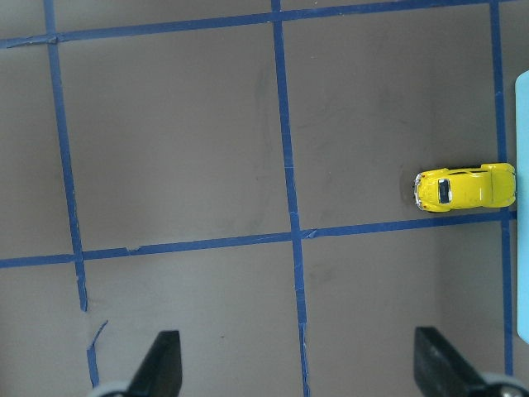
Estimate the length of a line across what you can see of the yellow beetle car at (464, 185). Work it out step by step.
Real size ≈ 4.2 cm
Edge pixels: (463, 168), (466, 207)
Apparent size = √((466 − 463)² + (207 − 168)²) = 39 px
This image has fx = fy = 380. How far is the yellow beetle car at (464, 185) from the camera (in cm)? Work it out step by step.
Depth = focal length × real size / apparent size = 380 × 4.2 / 39 = 40.9 cm
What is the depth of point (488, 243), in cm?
43.4
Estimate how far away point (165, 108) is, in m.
0.41
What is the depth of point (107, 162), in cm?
41.9
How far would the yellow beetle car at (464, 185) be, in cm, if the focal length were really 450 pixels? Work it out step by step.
Depth = focal length × real size / apparent size = 450 × 4.2 / 39 = 48.5 cm
